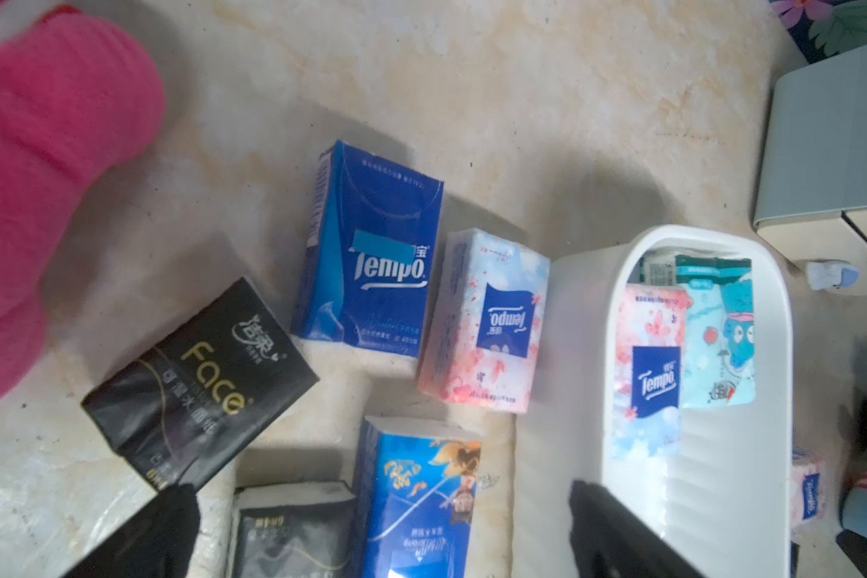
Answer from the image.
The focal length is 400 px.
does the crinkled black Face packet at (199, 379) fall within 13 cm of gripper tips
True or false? True
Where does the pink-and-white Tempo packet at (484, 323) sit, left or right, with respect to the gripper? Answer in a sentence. In the photo, the pink-and-white Tempo packet at (484, 323) is found to the right of the gripper.
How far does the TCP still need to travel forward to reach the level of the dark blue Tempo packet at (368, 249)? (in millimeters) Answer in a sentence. The remaining forward travel before the fingers are even with the dark blue Tempo packet at (368, 249) is 81 mm.
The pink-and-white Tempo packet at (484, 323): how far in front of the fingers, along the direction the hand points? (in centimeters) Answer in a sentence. The pink-and-white Tempo packet at (484, 323) lies ahead of the gripper tips, along the gripper axis, by 8.8 cm.
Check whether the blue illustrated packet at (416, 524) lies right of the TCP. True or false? True
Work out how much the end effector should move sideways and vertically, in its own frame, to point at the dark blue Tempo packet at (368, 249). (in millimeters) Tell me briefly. The gripper should go 9 mm left and 28 mm up.
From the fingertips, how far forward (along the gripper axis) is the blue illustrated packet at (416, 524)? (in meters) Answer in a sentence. Counting only the direction the gripper points, the blue illustrated packet at (416, 524) is ahead of the jaw tips by 0.040 m.
